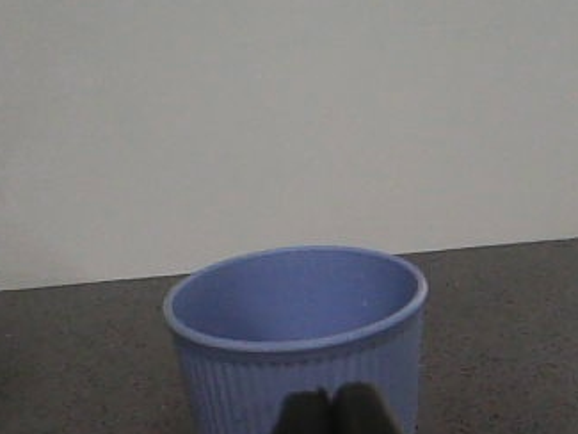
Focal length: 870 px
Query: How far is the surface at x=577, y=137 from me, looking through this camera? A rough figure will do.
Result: 0.57 m
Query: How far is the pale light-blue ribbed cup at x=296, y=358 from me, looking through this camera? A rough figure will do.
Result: 0.23 m
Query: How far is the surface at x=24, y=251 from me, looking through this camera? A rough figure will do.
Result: 0.59 m
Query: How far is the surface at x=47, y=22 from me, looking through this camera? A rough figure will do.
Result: 0.56 m
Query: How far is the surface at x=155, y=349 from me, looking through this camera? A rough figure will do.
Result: 0.48 m
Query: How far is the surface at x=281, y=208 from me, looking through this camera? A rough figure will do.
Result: 0.59 m
